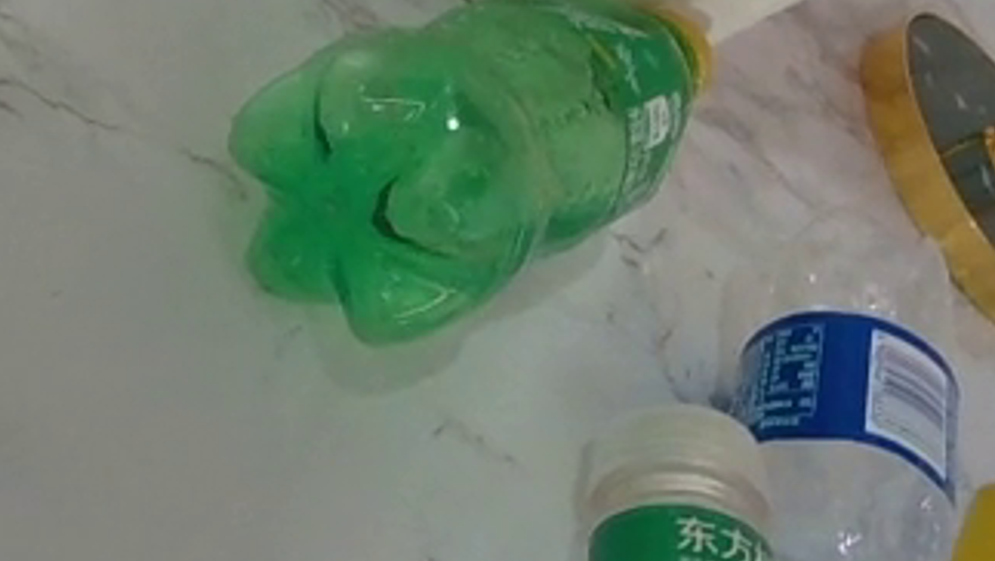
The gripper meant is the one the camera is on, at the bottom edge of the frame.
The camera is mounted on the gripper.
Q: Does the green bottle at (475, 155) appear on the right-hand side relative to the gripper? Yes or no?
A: Yes
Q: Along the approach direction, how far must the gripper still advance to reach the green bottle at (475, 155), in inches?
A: Around 5.2 inches
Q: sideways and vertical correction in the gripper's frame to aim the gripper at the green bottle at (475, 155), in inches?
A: Right 0.9 inches and down 1.5 inches
